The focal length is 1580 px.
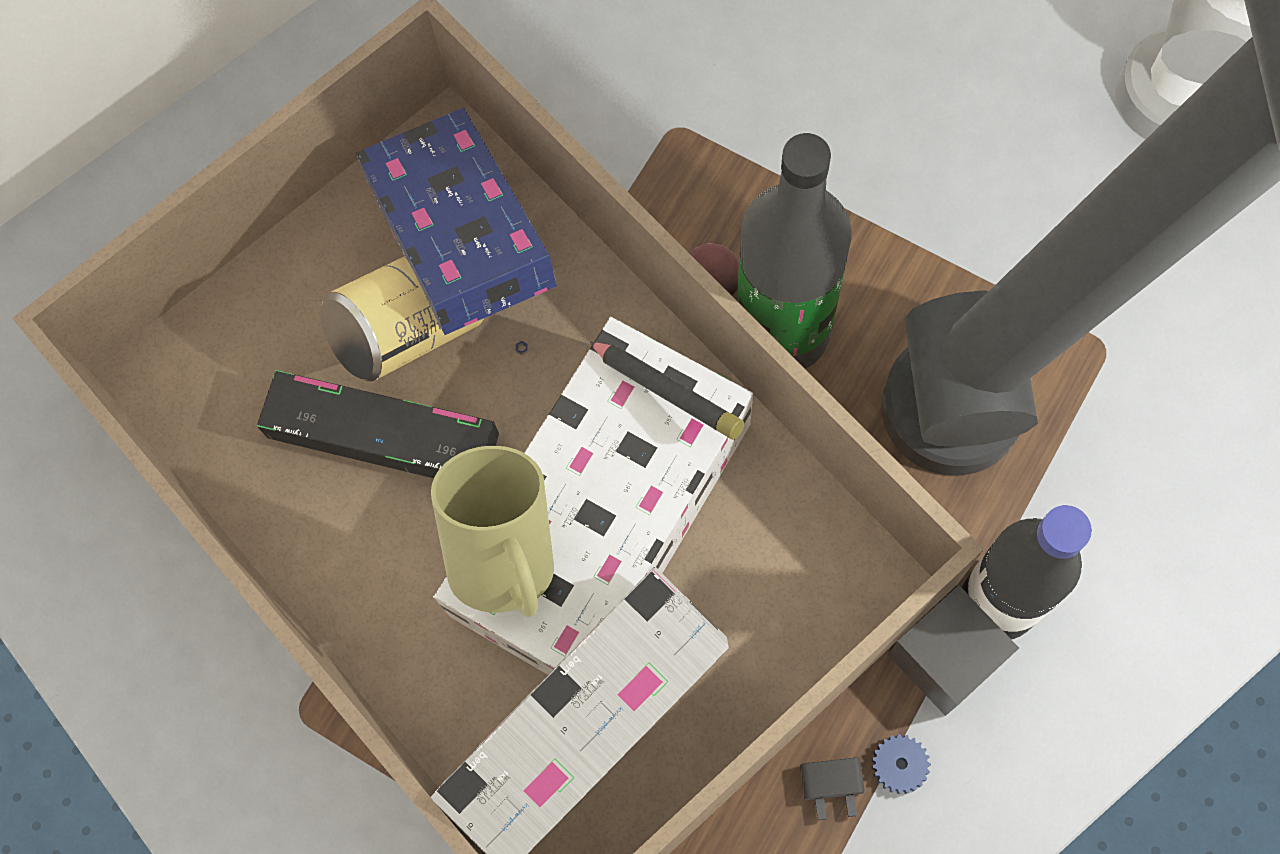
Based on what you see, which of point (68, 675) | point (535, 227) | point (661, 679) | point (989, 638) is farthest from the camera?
point (535, 227)

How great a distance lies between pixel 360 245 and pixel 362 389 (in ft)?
0.411

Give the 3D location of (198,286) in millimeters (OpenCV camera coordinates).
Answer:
(-361, -115, 1291)

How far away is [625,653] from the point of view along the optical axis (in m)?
1.038

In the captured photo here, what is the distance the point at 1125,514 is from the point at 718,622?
1.060 feet

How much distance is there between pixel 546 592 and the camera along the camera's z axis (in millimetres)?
1123

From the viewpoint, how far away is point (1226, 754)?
2056mm

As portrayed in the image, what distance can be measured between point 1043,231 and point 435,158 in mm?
492

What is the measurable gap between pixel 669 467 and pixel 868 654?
20.0 cm

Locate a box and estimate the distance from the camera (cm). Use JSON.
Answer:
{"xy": [456, 220], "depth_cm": 118.4}

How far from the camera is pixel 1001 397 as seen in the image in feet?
3.611

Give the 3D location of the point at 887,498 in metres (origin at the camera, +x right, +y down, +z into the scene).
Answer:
(0.179, 0.052, 1.146)

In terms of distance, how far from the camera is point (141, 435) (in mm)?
1233

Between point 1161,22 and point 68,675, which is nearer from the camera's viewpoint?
point 68,675

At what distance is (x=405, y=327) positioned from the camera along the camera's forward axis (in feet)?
3.867

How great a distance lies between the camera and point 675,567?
47.49 inches

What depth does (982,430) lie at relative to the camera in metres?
1.140

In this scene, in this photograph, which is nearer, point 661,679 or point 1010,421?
point 661,679
